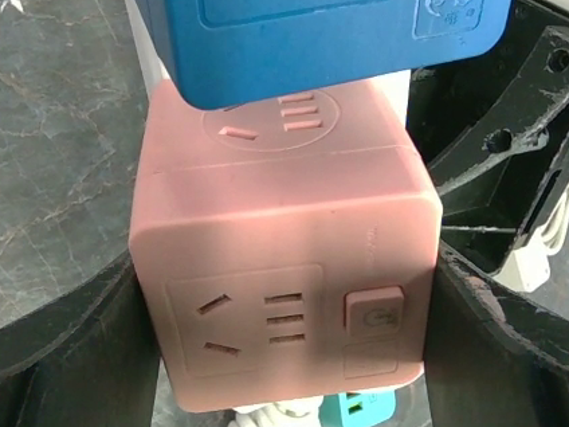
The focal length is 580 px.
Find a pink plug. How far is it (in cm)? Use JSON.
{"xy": [285, 228], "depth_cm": 11.0}
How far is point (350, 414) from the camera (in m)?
0.355
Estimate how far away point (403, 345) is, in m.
0.128
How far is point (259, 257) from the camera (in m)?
0.112
